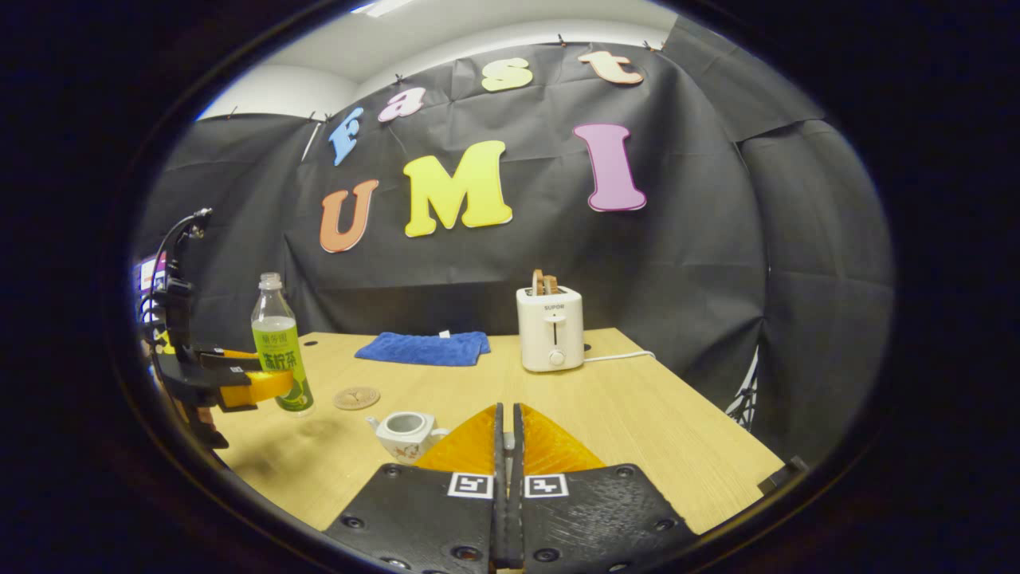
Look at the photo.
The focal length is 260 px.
From the image, the width of the white toaster is estimated at 12.4 cm.
Between the wooden table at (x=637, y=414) and the folded blue cloth, the one lying at greater depth is the folded blue cloth.
From the wooden table to the folded blue cloth at (x=426, y=348) it is 52.3 cm.
The distance of the white toaster at (x=550, y=339) from the round coaster at (x=356, y=397) is about 38.7 cm.
